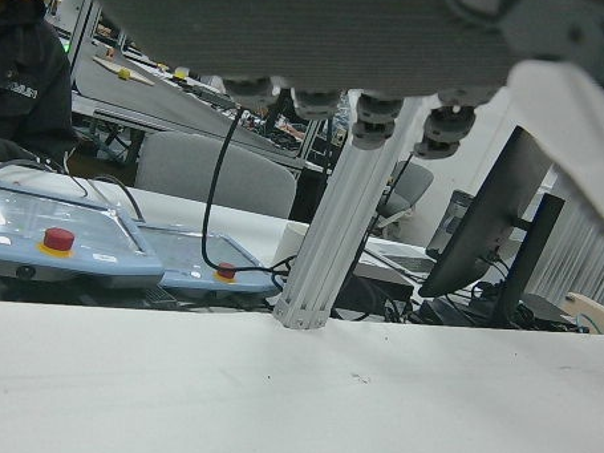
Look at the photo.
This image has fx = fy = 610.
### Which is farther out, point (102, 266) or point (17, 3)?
point (17, 3)

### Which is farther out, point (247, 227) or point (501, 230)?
point (247, 227)

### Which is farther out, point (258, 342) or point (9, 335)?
point (258, 342)

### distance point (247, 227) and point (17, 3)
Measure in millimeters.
~655 mm

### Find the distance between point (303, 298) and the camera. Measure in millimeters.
~713 mm

